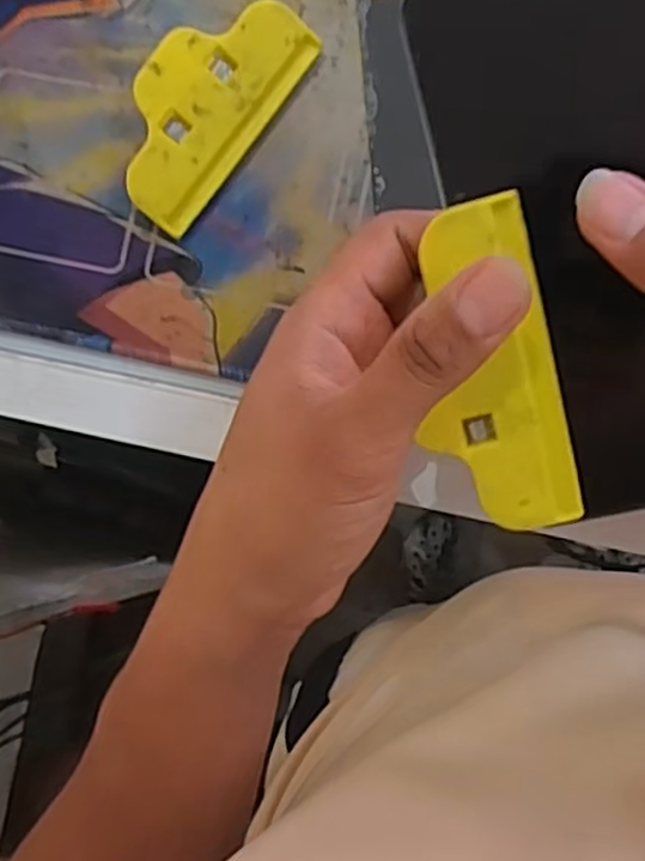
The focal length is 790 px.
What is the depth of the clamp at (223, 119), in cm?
31.8
